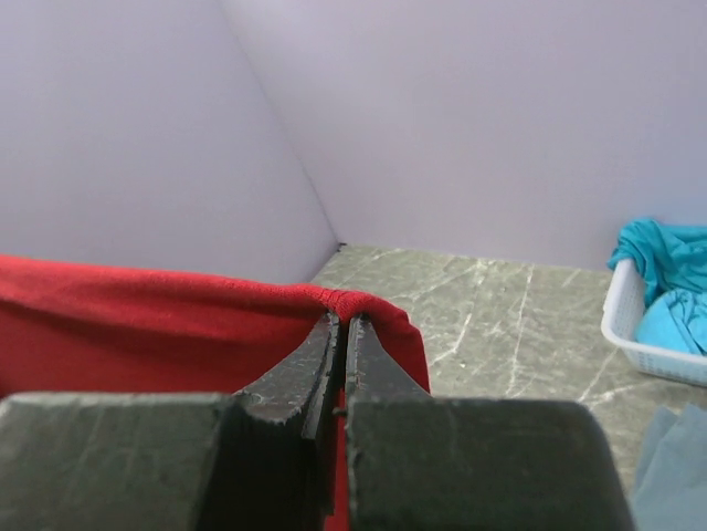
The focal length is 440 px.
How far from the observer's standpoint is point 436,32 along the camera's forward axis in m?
0.71

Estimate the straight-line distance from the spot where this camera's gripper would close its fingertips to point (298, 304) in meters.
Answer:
0.02

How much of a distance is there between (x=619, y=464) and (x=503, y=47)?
62.1 cm

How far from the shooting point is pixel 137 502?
29mm

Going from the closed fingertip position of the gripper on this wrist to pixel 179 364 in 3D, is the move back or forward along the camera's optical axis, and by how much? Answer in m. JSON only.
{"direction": "forward", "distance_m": 0.032}

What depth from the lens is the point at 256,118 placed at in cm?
104.2

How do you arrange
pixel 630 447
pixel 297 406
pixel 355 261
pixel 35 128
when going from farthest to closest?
pixel 355 261 > pixel 35 128 > pixel 630 447 > pixel 297 406

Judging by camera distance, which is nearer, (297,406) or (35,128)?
(297,406)

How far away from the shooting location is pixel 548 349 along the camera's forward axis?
2.451ft

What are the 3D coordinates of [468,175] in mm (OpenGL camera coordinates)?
(213, 176, -870)

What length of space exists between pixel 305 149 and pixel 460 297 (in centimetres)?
53.9

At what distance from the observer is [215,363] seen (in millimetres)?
175

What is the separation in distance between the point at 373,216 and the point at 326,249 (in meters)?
0.21

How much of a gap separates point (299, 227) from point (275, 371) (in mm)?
1117

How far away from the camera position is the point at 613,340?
1.966 ft

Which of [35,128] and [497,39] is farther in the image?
[35,128]

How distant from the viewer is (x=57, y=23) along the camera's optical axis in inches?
28.75

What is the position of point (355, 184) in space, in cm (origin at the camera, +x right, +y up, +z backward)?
(-1.9, 19.8, -108.8)

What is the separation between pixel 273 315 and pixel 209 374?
0.05 metres

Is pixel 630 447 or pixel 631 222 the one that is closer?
pixel 630 447

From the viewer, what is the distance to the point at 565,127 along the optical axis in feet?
2.29

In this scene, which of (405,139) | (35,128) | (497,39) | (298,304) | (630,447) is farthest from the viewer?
(405,139)

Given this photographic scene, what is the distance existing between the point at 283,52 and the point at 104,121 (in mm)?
385

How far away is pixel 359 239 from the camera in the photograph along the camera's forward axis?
1.24 meters

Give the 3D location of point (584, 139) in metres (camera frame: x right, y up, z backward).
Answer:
(0.357, 0.198, -0.691)

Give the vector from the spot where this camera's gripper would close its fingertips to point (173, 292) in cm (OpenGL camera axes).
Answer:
(-6.8, 0.7, -1.9)

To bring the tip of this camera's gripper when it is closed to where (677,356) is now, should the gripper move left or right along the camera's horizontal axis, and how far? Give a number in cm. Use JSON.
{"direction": "right", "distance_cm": 41.1}
